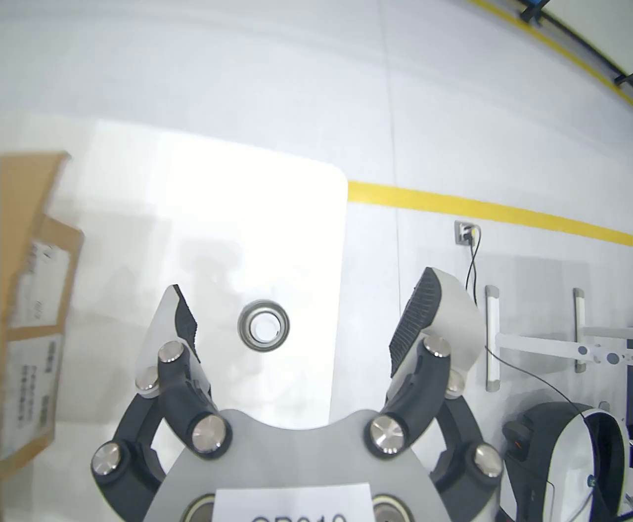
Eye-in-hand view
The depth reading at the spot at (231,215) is 29.4 cm.
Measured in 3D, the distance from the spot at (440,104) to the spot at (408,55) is 32.0 cm.
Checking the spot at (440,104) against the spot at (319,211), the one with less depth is the spot at (319,211).
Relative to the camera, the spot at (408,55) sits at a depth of 116.4 cm.
